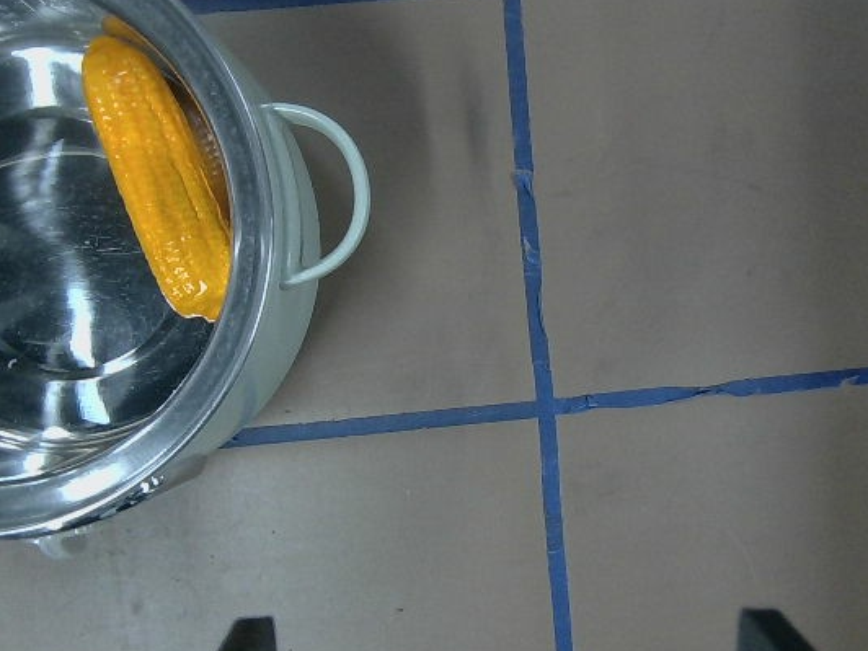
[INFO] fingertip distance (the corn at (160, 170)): 0.255 m.
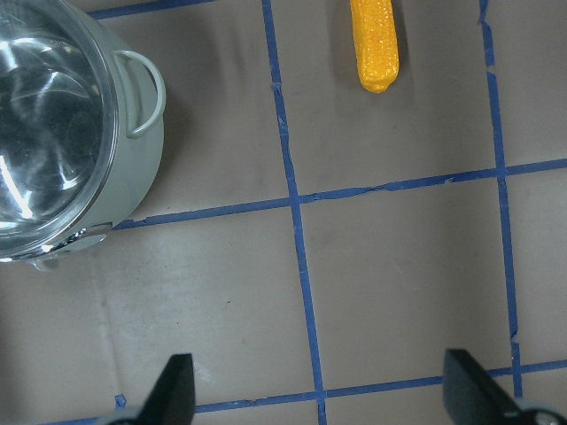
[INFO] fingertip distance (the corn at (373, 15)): 0.370 m.
